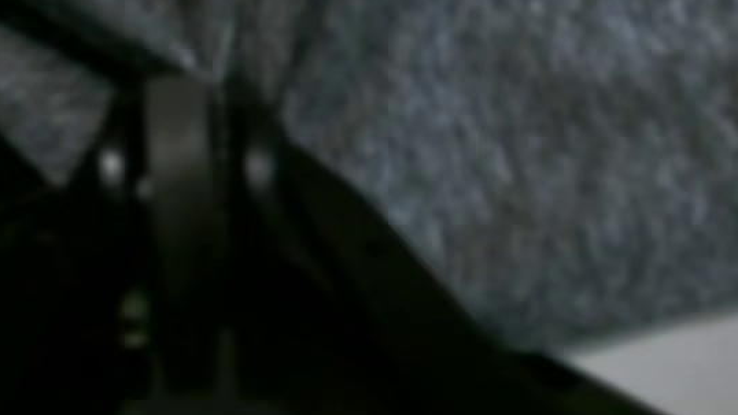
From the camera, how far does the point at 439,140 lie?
0.122 meters

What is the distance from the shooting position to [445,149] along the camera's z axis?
0.122 metres

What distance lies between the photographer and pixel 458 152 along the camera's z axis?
0.401 feet

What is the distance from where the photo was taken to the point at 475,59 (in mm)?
123

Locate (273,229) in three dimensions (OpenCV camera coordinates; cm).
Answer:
(-1.2, 0.3, 9.1)

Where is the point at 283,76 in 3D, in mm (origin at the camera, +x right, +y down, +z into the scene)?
(-13, -20, 112)

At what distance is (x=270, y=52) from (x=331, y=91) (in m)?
0.011

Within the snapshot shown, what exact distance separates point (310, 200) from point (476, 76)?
45 millimetres

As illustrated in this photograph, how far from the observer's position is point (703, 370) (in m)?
0.134

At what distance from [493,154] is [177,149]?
0.168 feet

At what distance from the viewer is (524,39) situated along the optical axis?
0.409ft

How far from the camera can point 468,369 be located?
6.9 cm

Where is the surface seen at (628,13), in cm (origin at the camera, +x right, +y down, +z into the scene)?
(4.0, -3.1, 12.8)

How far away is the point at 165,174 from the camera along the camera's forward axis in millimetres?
96

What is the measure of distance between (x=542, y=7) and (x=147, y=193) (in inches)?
2.73

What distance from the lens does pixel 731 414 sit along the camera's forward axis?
0.137 m
